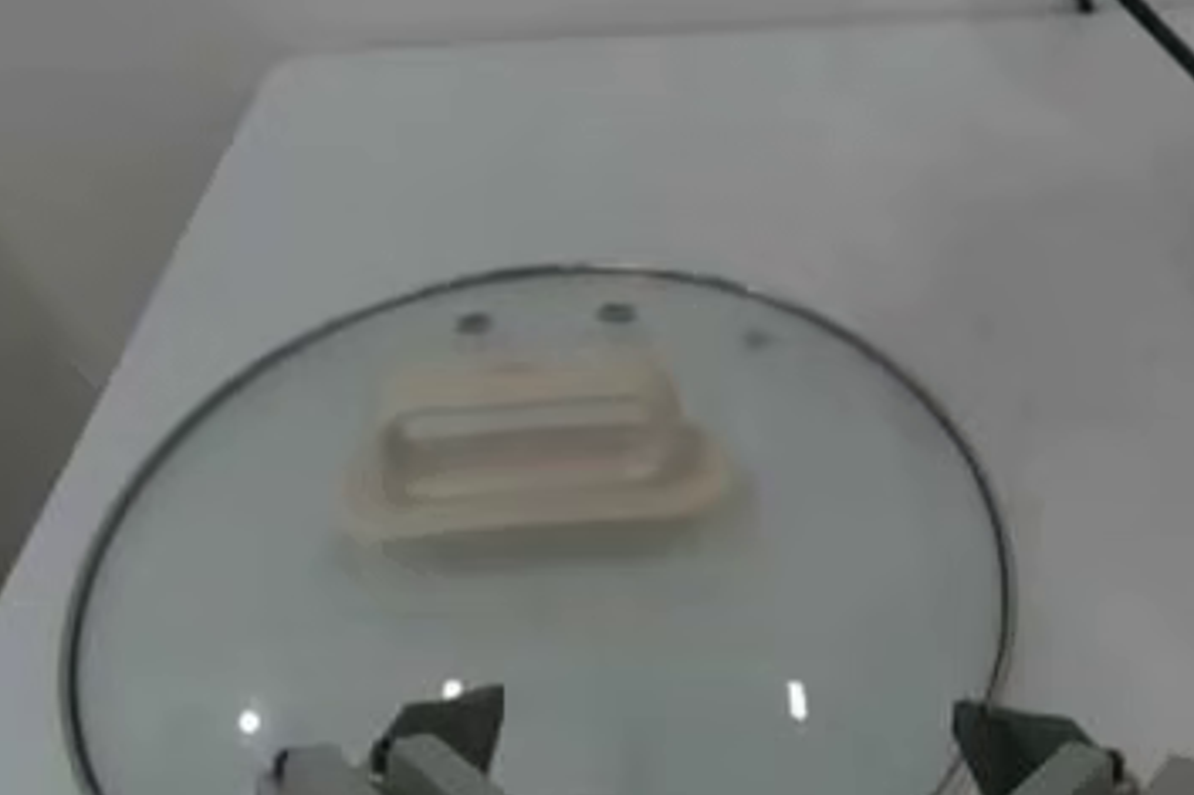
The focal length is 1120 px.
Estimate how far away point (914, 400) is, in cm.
39.1
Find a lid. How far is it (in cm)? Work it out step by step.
Pixel: (586, 488)
Endpoints: (63, 684), (985, 480)
Apparent span = √((985 − 63)² + (684 − 480)²) = 944 px
Real span ≈ 28.5 cm
Depth = focal length × real span / apparent span = 1120 × 28.5 / 944 = 33.8 cm
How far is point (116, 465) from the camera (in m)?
0.384
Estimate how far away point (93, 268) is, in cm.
69.0
